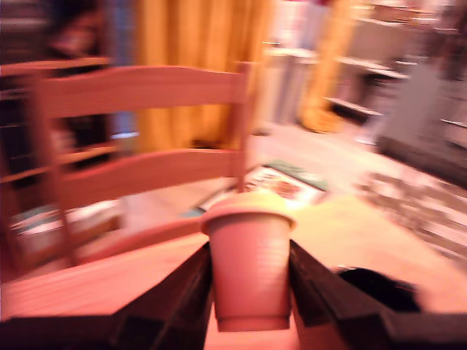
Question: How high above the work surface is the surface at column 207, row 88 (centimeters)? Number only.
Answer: 11.6

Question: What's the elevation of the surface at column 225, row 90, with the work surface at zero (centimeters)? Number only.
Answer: 11.3

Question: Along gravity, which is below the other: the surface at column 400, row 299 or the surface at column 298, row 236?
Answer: surface at column 298, row 236

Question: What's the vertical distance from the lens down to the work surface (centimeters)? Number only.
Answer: 27.6

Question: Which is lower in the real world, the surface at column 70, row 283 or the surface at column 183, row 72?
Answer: surface at column 70, row 283

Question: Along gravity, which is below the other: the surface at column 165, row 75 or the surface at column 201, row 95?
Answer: surface at column 201, row 95

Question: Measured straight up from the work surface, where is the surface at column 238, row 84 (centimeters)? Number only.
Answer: 12.1

